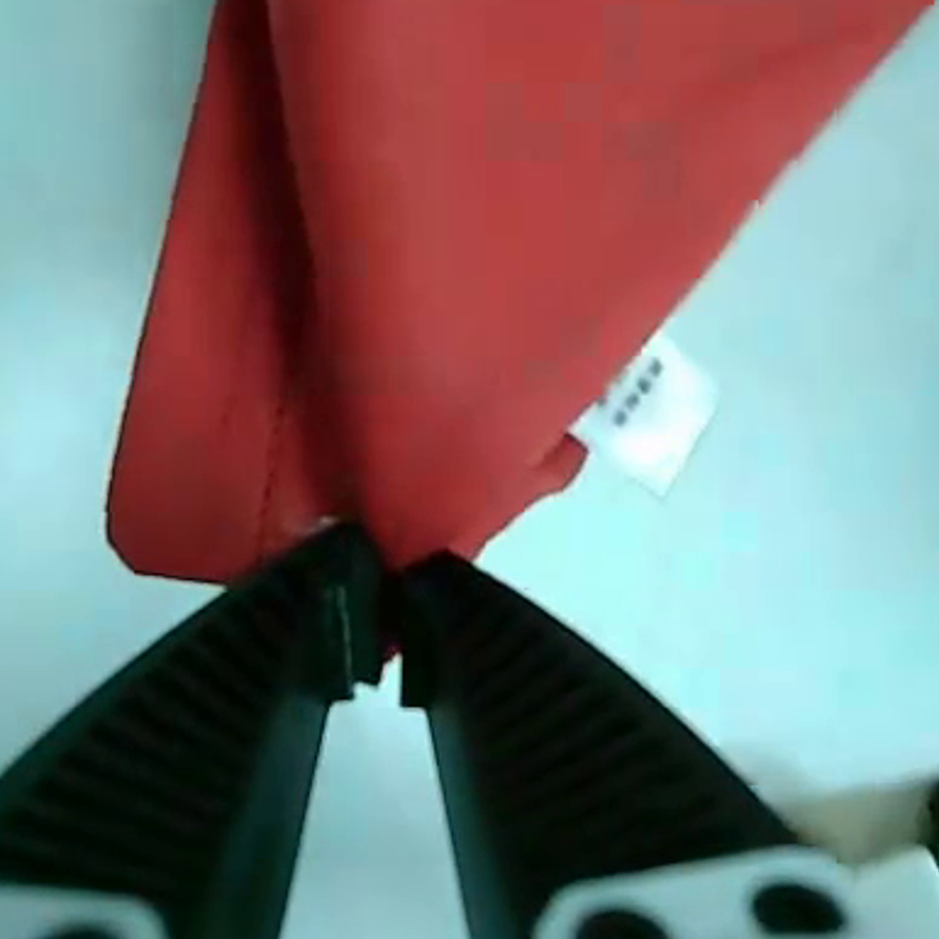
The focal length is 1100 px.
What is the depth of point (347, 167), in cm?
14.9
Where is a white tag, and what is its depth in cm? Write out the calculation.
Location: (647, 413)
Edge pixels: (614, 464), (701, 369)
Apparent size = √((701 - 614)² + (464 - 369)²) = 129 px
Physical size ≈ 2.6 cm
Depth = focal length × physical size / apparent size = 1100 × 2.6 / 129 = 22.2 cm
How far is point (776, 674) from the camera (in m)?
0.247
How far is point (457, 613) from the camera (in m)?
0.121
